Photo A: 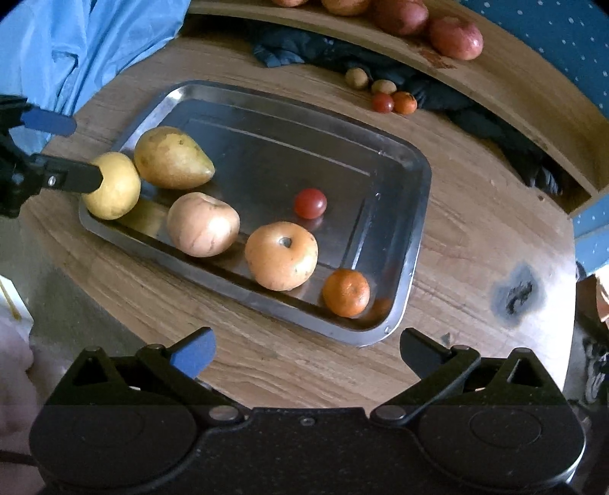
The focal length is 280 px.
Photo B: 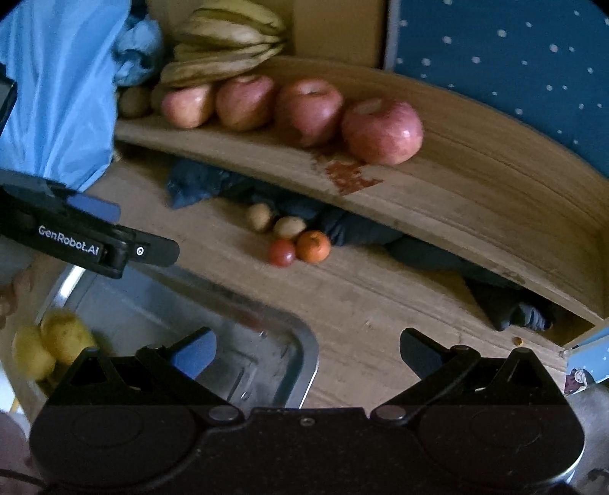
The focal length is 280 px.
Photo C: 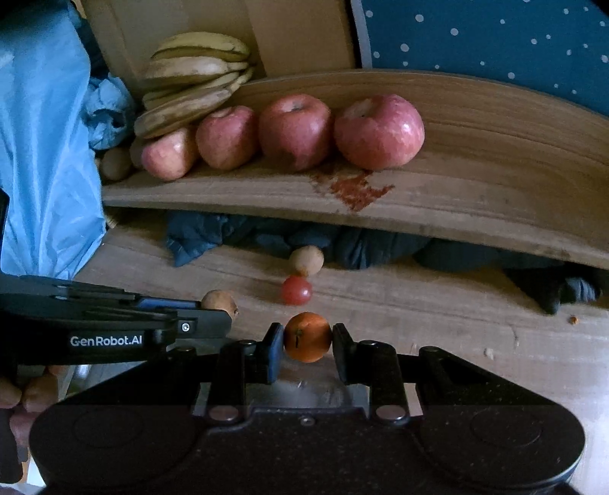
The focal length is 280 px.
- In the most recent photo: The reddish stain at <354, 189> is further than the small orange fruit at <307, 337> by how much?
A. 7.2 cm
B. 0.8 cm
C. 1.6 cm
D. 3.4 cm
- A
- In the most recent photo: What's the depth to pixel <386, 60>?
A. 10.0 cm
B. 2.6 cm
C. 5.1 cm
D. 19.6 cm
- D
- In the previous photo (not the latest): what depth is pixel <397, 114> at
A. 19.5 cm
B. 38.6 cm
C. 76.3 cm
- A
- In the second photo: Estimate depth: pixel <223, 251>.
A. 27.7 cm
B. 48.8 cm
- A
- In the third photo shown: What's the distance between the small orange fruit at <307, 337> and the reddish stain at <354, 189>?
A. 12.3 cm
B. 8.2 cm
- A
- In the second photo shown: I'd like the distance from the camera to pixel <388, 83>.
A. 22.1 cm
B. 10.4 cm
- A
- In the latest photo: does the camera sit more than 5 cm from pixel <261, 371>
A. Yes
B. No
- A
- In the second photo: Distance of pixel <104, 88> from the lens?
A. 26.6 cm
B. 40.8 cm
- A
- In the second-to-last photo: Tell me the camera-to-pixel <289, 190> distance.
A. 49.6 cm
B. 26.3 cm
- B
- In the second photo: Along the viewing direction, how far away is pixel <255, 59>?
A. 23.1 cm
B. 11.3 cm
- A
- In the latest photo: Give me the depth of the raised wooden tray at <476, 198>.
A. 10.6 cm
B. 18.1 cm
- B
